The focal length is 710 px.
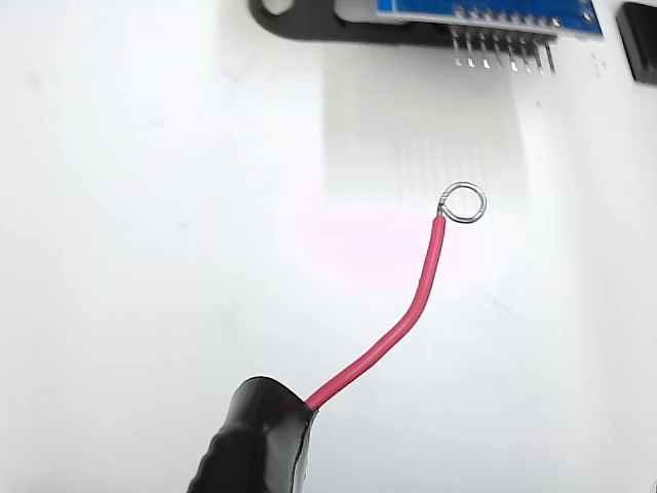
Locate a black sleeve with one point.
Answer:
(257, 442)

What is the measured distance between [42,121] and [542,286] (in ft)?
0.769

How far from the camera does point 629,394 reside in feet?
0.850

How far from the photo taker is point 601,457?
24.9 cm

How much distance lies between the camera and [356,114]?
0.997ft

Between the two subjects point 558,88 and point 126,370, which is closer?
point 126,370

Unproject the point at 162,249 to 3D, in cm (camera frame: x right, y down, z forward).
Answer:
(-7.3, 0.0, 27.3)

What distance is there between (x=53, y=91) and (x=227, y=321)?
5.81 inches

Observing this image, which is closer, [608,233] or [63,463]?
[63,463]

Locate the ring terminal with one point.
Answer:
(462, 202)

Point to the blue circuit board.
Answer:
(481, 9)

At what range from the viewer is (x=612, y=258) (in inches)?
11.11

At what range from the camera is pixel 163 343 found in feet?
0.844

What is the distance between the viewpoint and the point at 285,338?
26.1cm

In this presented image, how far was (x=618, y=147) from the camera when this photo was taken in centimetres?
30.6

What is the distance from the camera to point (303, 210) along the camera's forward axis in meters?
0.283

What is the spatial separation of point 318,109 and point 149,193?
0.082m

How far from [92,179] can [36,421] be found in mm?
107

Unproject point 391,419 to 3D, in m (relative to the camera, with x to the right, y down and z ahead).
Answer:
(0.016, 0.062, 0.252)

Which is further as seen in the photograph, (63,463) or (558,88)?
(558,88)
